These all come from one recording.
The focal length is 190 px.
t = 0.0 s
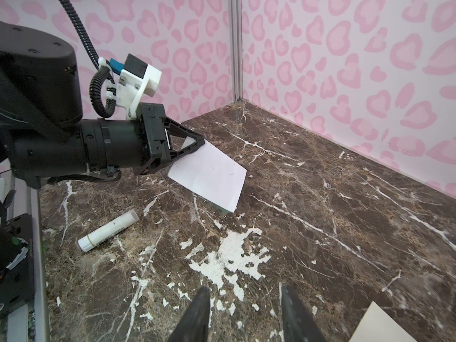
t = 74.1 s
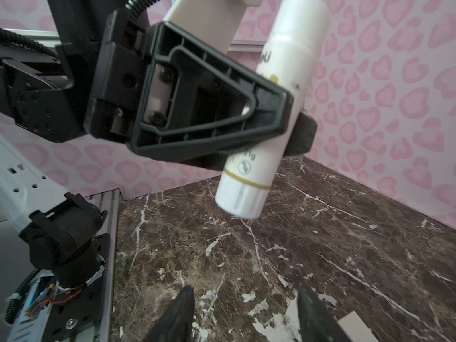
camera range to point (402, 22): 45.6 cm
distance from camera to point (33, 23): 47.0 cm
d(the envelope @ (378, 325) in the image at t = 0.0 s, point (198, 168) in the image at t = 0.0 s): 33.1 cm
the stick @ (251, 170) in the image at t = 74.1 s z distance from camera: 8.1 cm
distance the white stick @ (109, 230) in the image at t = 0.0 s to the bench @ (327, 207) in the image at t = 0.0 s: 43.5 cm
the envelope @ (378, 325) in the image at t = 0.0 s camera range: 24.5 cm
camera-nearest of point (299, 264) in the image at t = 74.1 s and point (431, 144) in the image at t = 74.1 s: point (299, 264) in the image at t = 74.1 s
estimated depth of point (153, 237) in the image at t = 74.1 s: 45.8 cm
